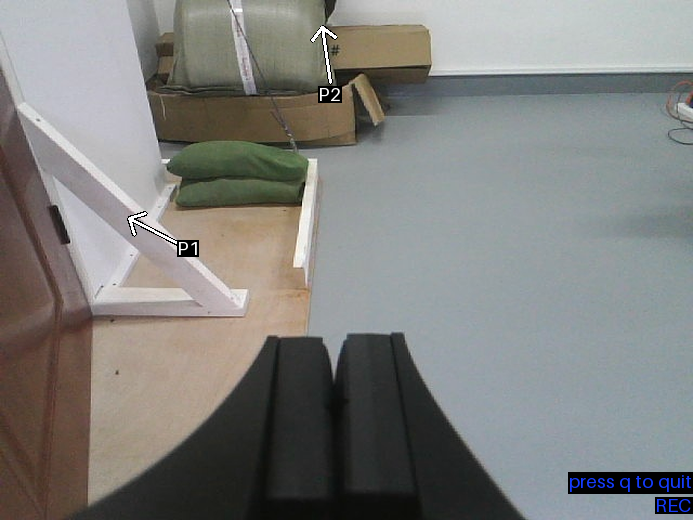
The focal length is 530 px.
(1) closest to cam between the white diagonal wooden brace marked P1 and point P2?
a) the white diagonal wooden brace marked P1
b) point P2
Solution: a
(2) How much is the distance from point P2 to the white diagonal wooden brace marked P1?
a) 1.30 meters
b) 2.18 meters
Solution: a
